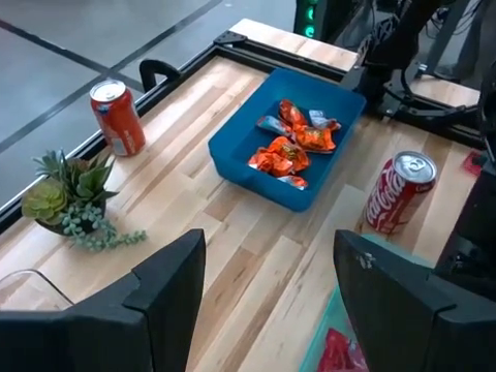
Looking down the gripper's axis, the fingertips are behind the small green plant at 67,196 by 0.328 m.
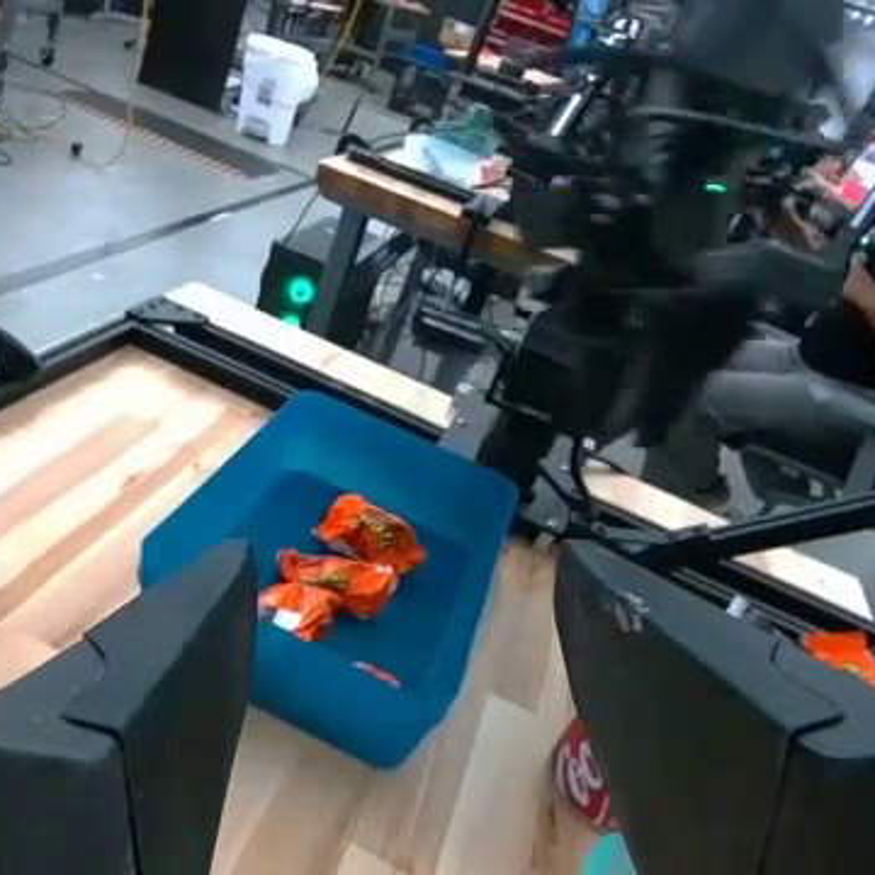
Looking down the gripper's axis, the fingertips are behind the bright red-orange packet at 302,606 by 0.314 m.
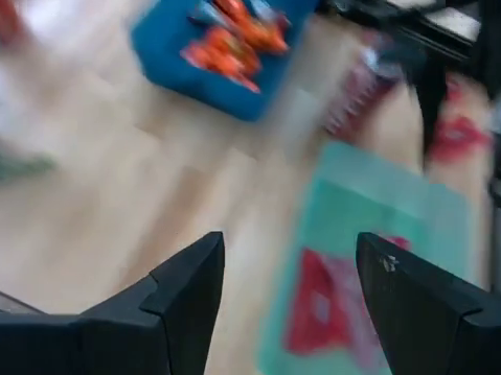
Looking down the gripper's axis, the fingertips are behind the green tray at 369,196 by 0.319 m.
